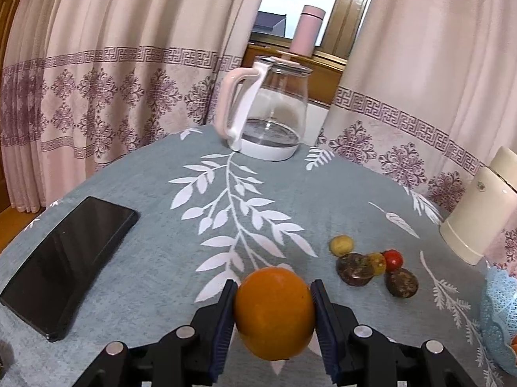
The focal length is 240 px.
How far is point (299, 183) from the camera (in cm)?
39.4
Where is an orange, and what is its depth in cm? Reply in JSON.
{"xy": [273, 308], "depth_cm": 9.2}
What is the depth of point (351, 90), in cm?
47.6
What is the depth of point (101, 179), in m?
0.257
